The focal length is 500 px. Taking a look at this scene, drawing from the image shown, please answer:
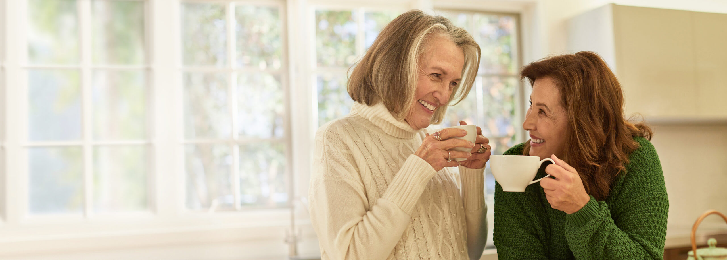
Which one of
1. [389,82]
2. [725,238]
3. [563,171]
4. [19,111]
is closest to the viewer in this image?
[563,171]

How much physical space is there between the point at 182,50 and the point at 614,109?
194 cm

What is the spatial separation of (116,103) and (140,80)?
0.15 meters

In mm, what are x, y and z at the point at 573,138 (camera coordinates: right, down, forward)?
(473, 20, 1125)

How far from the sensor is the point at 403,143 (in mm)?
1229

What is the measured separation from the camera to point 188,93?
2.40 meters

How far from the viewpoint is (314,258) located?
2.08 meters

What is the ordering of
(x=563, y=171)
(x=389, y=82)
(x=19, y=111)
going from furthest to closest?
(x=19, y=111), (x=389, y=82), (x=563, y=171)

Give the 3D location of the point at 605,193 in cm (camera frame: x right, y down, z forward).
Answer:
(53, 14, 109)

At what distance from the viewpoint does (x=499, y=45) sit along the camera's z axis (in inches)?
112

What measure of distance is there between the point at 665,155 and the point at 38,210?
3360 mm

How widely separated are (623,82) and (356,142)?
1.85 metres

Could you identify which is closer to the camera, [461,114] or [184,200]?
[184,200]

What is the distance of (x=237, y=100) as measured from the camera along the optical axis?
246cm

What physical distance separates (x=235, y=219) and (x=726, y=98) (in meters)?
2.60

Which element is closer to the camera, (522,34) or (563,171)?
(563,171)

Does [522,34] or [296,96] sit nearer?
[296,96]

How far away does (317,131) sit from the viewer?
1.19 metres

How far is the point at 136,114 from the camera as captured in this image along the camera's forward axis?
91.7 inches

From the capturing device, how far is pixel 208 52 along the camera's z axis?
2.44 meters

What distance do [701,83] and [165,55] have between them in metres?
2.68

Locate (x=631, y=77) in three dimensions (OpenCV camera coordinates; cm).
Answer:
(131, -26, 245)

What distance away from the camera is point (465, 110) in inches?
109
